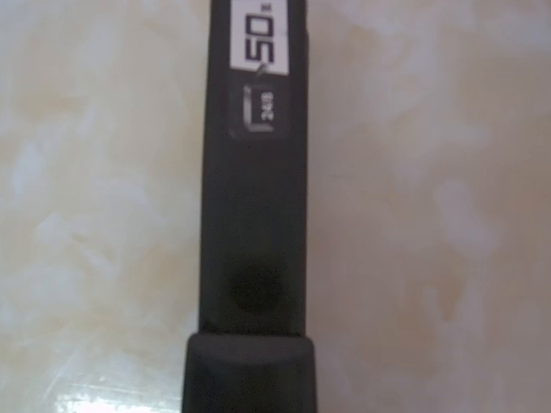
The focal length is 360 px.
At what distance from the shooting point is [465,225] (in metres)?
0.121

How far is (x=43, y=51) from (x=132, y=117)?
0.134 ft

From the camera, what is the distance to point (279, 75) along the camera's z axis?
86 millimetres

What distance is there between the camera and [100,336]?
12.2 cm

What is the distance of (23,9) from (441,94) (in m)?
0.148

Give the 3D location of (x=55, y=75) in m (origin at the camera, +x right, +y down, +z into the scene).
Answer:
(-0.080, -0.044, 0.127)

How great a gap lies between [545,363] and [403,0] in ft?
0.386

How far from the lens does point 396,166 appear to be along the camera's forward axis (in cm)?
12.3

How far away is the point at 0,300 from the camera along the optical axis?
4.84 inches

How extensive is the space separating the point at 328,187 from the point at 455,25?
2.41 inches

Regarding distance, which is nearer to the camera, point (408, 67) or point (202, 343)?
point (202, 343)

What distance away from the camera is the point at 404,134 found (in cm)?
12.3

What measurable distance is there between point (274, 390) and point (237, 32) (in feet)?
0.245

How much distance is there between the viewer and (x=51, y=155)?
0.411 feet

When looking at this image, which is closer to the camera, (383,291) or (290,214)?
(290,214)

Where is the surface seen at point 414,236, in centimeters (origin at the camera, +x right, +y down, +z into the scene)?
(4.5, 1.0, 12.1)

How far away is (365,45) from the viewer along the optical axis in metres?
0.125

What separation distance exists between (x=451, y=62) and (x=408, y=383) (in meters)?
0.098

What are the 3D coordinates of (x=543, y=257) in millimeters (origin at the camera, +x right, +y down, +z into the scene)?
(84, 16, 120)

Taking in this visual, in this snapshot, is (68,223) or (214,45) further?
(68,223)

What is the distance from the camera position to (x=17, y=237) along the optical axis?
124mm
